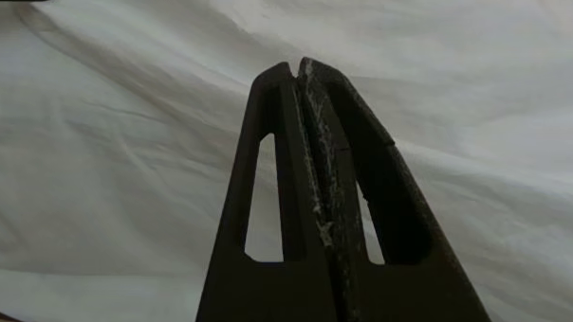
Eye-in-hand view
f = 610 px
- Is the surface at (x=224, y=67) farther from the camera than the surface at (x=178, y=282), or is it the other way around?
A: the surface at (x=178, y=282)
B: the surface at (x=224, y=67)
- A
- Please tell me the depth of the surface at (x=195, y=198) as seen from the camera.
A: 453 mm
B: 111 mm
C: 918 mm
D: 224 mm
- A
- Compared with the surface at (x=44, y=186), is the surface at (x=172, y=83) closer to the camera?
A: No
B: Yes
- B
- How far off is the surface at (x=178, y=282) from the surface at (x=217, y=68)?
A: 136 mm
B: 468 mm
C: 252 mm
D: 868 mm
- C
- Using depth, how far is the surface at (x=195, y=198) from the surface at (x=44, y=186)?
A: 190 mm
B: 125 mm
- B
